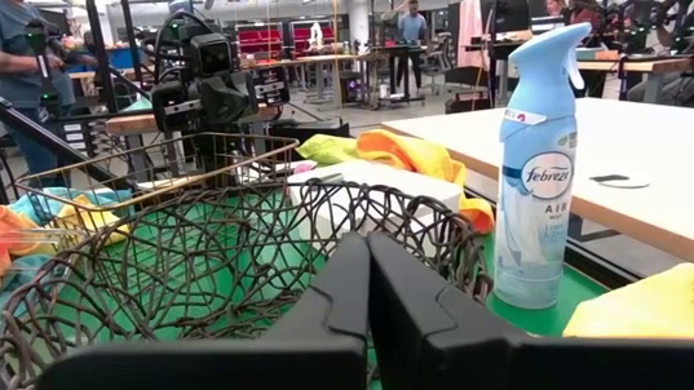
How far to the left or right of where the gripper is pointing is the yellow microfiber towel located at (x=675, y=305) (inches)? Digits only. Positive means right.
=> 7.3
How much does the wrist need to advance for the fingertips to be even with the yellow microfiber towel located at (x=675, y=305) (inches)? Digits only.
=> 3.7
Based on the hand-eye camera, up or down to aim at the yellow microfiber towel located at (x=675, y=305)?
=> down
